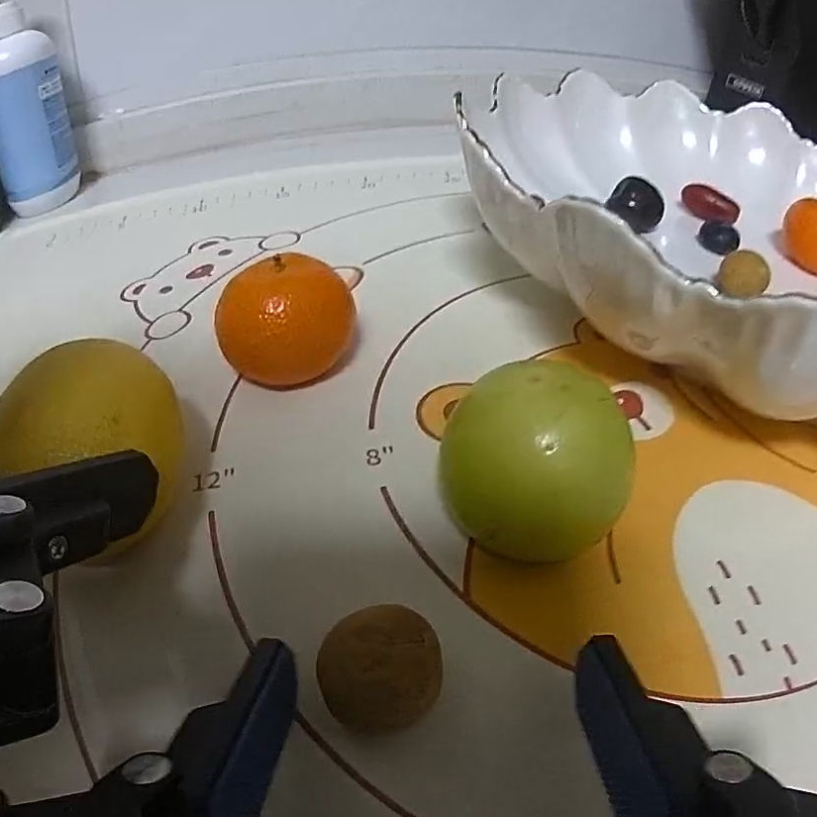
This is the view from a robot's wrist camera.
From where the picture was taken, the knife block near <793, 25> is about 288 mm away.
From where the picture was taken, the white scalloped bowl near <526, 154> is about 260 mm away.
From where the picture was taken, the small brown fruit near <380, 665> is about 114 mm away.
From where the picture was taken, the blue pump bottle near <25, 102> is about 267 mm away.
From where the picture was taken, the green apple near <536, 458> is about 132 mm away.
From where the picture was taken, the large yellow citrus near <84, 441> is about 119 mm away.
